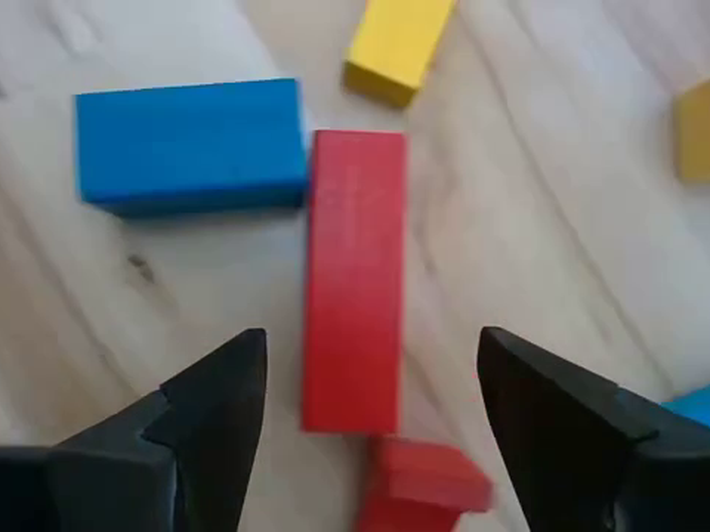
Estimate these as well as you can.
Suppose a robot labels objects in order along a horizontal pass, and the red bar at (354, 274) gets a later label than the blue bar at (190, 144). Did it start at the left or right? left
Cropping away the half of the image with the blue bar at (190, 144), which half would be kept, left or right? right
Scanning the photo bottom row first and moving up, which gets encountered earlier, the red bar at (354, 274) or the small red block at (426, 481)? the small red block
